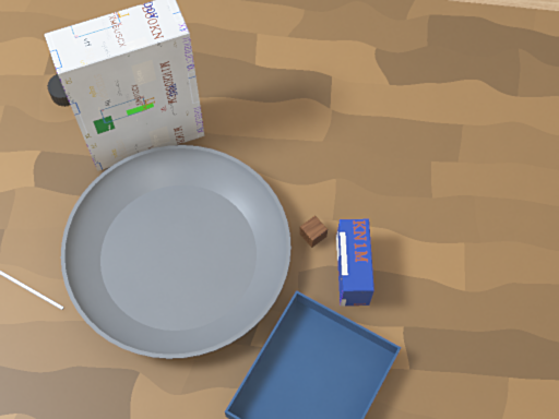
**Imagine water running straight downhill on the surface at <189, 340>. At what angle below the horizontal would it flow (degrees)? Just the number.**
34

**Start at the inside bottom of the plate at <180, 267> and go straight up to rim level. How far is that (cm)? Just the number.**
2

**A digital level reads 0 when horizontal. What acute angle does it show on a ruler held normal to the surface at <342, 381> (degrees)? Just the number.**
90

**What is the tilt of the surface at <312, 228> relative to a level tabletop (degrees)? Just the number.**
1

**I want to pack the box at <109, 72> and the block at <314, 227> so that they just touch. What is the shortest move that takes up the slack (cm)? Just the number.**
14

